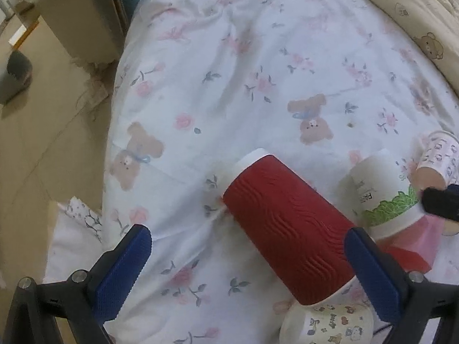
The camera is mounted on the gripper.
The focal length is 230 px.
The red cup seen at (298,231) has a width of 6.7 centimetres.
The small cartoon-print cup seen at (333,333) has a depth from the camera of 14.3 centimetres.
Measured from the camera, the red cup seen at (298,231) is 15.8 centimetres away.
